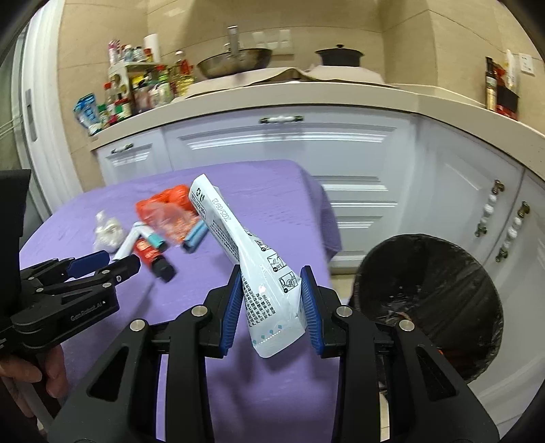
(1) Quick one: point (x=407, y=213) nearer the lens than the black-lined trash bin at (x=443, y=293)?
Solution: nope
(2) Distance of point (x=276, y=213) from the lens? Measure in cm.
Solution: approximately 27.4 centimetres
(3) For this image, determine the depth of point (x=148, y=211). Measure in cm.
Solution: approximately 22.9 centimetres
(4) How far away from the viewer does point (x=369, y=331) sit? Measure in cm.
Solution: approximately 6.4 centimetres
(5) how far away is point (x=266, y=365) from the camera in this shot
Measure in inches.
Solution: approximately 4.8 inches
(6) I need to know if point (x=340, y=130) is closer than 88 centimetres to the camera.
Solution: yep
